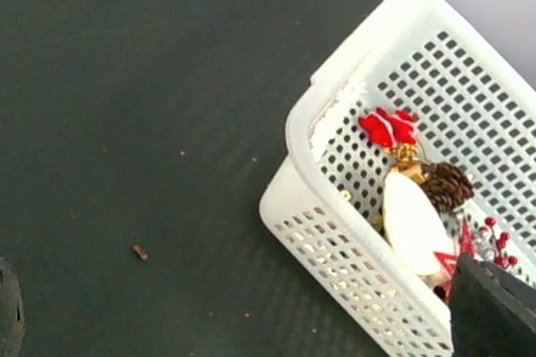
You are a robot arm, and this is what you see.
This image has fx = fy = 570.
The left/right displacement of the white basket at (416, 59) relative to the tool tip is 152 mm right.
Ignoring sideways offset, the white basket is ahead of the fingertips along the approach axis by 389 mm.
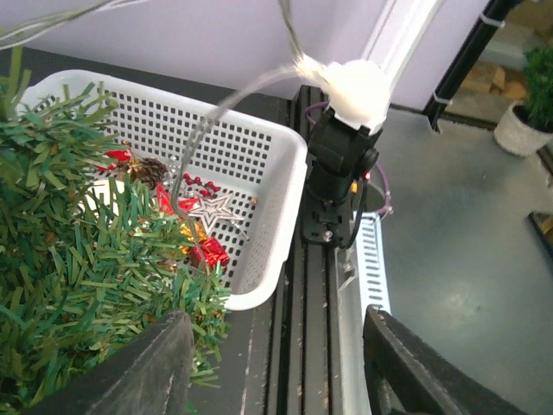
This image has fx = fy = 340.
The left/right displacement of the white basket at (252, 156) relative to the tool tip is 41 mm left.
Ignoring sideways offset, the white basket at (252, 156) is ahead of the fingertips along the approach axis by 392 mm.
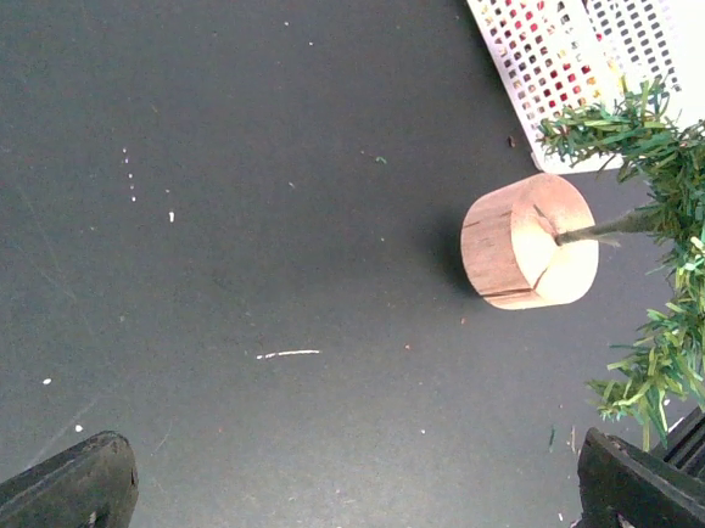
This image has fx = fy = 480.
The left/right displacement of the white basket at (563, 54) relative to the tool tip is 166 mm right.
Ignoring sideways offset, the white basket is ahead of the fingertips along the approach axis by 372 mm.
